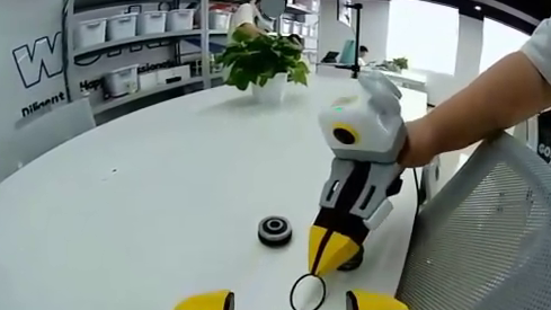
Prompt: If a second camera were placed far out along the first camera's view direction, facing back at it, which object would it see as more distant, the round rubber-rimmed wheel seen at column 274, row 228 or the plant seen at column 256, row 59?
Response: The round rubber-rimmed wheel

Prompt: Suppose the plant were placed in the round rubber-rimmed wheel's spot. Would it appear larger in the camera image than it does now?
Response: Yes

